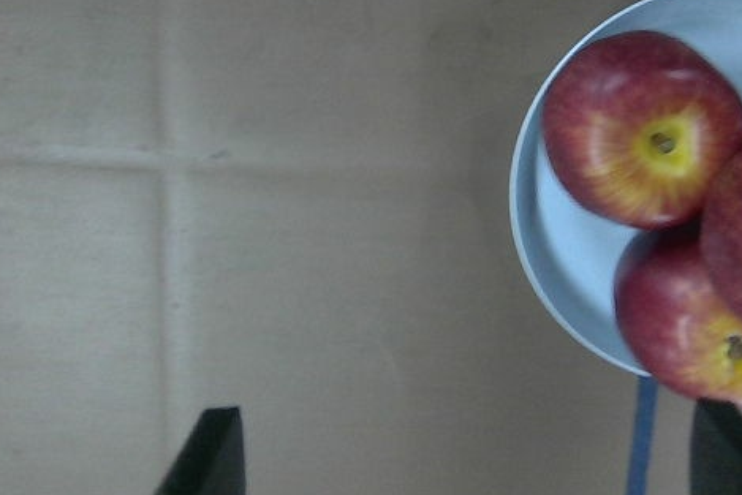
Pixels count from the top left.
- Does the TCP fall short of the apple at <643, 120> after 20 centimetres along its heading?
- no
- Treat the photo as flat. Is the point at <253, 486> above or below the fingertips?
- below
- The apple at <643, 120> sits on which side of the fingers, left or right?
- right
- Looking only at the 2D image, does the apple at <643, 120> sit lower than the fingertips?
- no
